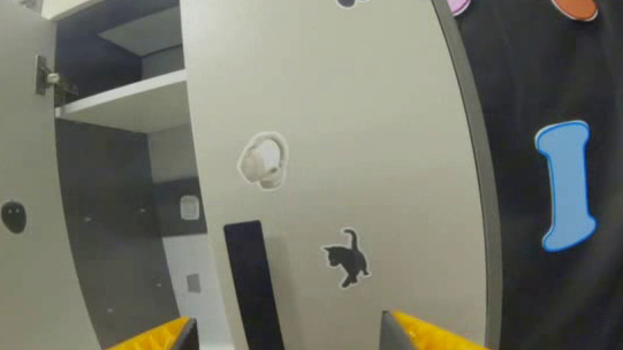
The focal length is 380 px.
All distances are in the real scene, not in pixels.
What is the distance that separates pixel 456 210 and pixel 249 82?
248 millimetres

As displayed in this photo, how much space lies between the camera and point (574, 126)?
0.717 meters

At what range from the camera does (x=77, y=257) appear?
1.477ft

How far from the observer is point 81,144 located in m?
0.501

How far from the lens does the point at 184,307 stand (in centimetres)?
71.2

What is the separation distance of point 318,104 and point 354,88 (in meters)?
0.040

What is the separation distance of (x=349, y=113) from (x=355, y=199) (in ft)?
0.303

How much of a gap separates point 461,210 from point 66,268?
1.656 ft

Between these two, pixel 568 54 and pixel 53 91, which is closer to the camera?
pixel 53 91

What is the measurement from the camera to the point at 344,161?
345 mm

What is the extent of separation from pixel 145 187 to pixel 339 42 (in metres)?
0.517

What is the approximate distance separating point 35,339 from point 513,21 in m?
1.114

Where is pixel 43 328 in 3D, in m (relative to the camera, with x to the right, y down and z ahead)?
(-0.330, 0.223, 0.336)

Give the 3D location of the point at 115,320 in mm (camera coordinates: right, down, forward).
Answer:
(-318, 277, 507)

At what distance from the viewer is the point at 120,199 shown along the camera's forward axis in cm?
59.0

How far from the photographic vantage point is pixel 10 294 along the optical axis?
30.1cm

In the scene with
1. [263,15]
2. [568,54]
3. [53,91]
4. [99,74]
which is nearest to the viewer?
[263,15]

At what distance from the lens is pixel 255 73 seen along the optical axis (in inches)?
13.24

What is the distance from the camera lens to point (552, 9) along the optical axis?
0.698 m

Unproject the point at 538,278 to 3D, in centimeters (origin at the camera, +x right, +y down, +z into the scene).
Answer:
(56.6, 29.0, 76.5)

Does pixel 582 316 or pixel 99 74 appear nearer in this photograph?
pixel 99 74

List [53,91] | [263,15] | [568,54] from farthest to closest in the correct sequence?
[568,54], [53,91], [263,15]

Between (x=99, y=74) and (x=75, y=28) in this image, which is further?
(x=99, y=74)
